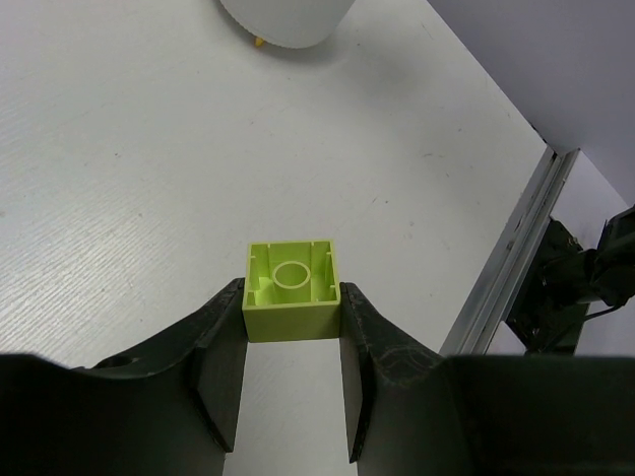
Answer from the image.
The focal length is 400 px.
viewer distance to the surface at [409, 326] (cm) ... 40.4
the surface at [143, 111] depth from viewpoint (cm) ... 34.0
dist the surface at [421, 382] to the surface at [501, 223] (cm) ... 53.4
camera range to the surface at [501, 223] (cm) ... 52.4
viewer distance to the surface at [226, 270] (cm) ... 33.2
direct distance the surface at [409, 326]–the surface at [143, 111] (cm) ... 32.1
